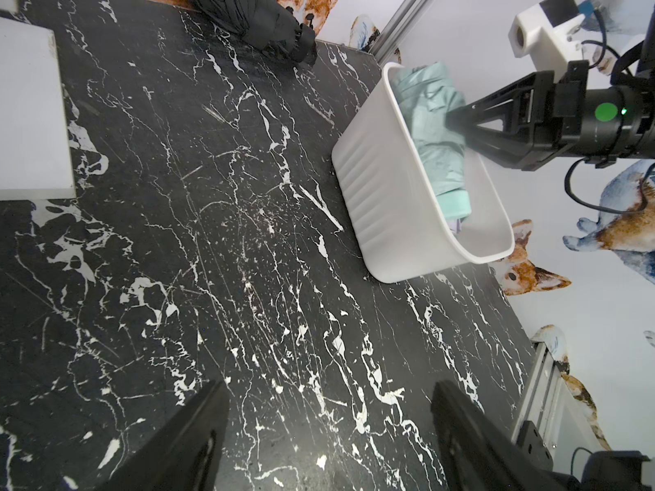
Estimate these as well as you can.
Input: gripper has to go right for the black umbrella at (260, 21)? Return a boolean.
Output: false
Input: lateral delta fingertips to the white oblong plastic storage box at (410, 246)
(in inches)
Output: About 3.3 in right, I think.
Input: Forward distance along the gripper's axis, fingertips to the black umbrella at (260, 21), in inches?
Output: Roughly 15.0 in ahead of the tips.
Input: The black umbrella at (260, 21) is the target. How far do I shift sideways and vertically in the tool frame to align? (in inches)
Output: Aligning the claw with the black umbrella at (260, 21) in the tool frame takes 3.7 in left and 6.5 in up.
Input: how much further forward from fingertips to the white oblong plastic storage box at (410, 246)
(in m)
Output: The white oblong plastic storage box at (410, 246) is 0.199 m ahead.
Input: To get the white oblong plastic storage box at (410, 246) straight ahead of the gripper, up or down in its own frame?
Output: To aim directly at the white oblong plastic storage box at (410, 246), the end effector must shift, in its own frame, down.
